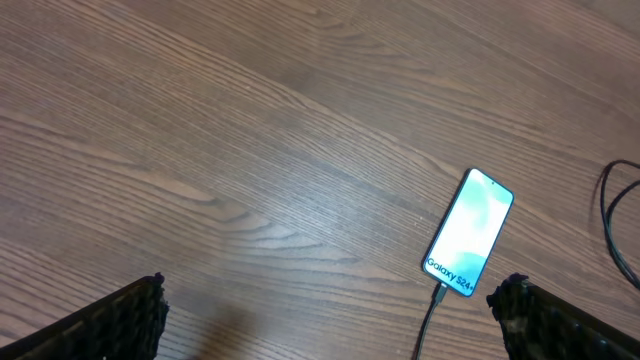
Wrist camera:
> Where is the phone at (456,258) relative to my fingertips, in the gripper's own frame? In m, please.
right: 0.172 m / down: 0.198 m / forward: 0.255 m
